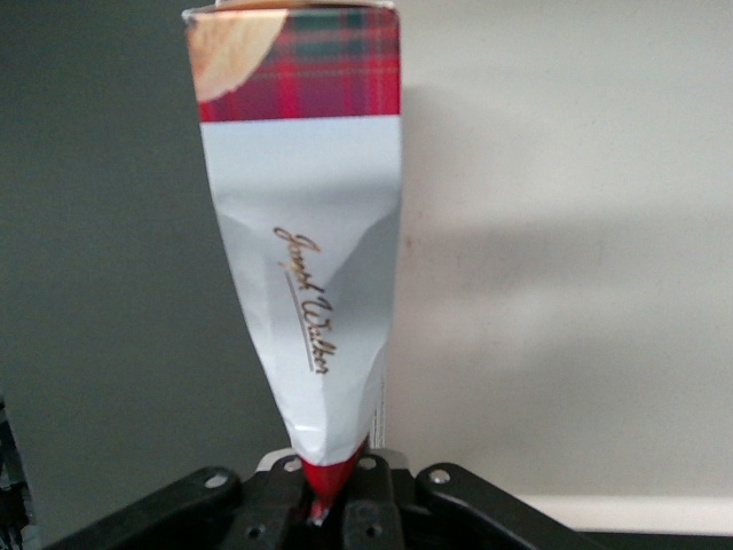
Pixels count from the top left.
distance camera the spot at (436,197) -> 207 mm
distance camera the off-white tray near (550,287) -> 204 mm
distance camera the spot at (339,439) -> 98 mm
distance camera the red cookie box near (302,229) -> 80 mm
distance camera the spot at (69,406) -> 281 mm
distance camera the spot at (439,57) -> 195 mm
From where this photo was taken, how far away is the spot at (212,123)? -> 75 mm
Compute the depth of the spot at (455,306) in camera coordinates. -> 216 mm
